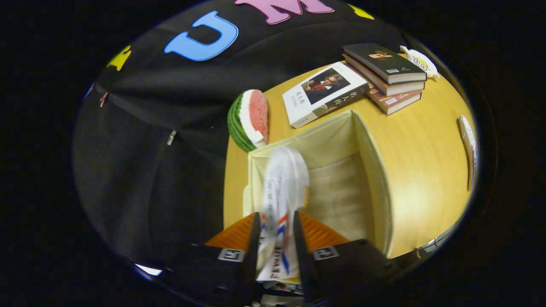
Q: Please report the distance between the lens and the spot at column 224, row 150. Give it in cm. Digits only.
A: 108.7
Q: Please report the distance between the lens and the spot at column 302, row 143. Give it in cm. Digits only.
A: 22.2
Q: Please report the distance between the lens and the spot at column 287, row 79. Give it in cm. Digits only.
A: 63.2
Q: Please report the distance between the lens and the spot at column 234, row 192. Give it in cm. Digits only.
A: 54.2
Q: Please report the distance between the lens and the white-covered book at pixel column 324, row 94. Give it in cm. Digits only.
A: 34.6
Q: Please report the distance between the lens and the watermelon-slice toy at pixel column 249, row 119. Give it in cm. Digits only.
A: 43.2
